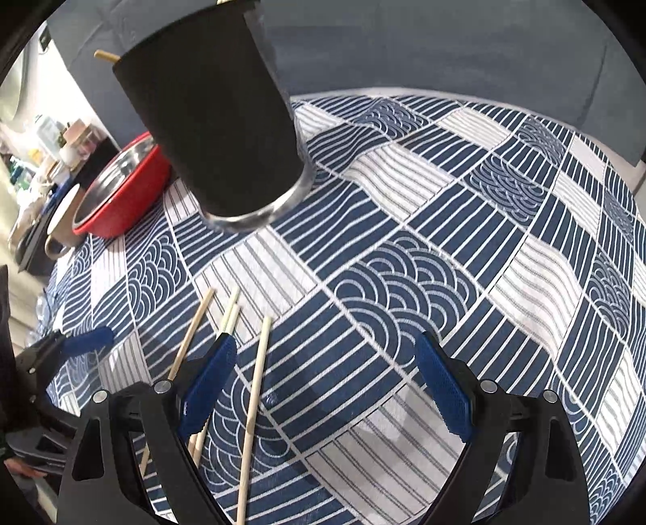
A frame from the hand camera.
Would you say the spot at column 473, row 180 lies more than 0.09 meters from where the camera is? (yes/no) yes
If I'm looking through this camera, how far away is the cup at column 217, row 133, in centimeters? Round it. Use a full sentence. From the viewpoint of this photo, the cup at column 217, row 133 is 13 centimeters away.
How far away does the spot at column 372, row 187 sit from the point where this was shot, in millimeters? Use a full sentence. The camera is separated from the spot at column 372, row 187 by 191 millimeters.
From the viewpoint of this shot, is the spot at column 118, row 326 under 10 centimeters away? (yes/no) no
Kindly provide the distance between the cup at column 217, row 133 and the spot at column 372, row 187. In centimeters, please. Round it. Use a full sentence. The Euclidean distance from the cup at column 217, row 133 to the spot at column 372, row 187 measures 12 centimeters.
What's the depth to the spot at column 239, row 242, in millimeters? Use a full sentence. Measured from the camera, the spot at column 239, row 242 is 188 millimeters away.
